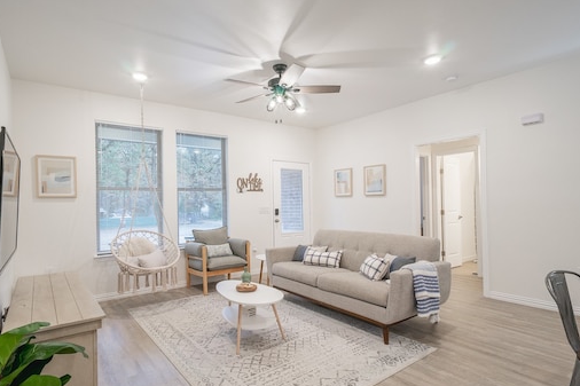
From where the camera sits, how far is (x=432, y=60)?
357 centimetres

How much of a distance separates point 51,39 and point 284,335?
3424 millimetres

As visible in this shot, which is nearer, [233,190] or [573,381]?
[573,381]

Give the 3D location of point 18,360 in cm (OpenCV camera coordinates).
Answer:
(-100, 62, 113)

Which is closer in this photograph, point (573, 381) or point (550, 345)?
point (573, 381)

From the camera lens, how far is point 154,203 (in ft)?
15.4

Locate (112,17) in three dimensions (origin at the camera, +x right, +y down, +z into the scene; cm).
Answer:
(-142, -139, 258)

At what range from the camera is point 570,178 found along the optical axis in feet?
12.0

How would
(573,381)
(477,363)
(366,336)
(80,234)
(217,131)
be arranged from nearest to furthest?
(573,381) < (477,363) < (366,336) < (80,234) < (217,131)

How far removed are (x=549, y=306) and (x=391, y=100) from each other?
3262 millimetres

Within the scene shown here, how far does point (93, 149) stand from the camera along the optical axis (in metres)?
4.17

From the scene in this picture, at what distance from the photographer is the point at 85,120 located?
4135 mm

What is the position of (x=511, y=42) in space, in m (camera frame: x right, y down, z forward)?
(2.12, -1.43, 3.27)

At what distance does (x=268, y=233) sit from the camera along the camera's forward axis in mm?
5831

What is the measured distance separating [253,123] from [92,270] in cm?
341

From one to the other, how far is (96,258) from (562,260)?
18.2 feet

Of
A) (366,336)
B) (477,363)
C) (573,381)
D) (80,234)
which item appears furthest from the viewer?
(80,234)

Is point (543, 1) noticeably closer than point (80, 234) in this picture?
Yes

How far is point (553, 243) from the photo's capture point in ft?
12.3

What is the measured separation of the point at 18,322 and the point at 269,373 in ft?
5.23

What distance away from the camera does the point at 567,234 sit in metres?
3.65

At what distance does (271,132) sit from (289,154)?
22.3 inches

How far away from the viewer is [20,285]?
2.54 meters
